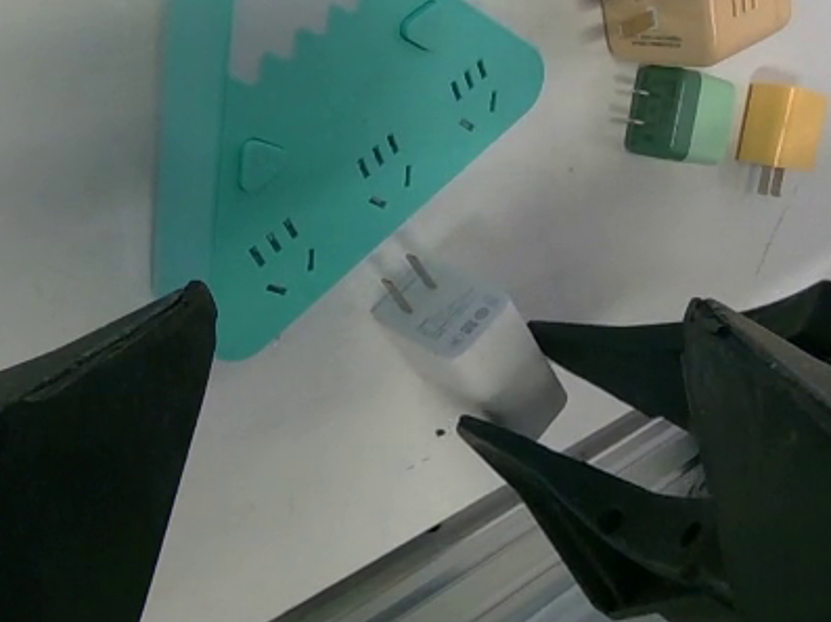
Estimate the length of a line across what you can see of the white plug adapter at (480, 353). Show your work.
Physical size ≈ 7.9 cm
Endpoints: (400, 272), (549, 422)
Apparent size = sqrt((549 - 400)^2 + (422 - 272)^2) = 211 px
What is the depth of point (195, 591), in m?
0.28
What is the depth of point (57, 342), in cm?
23.7
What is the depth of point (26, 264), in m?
0.23
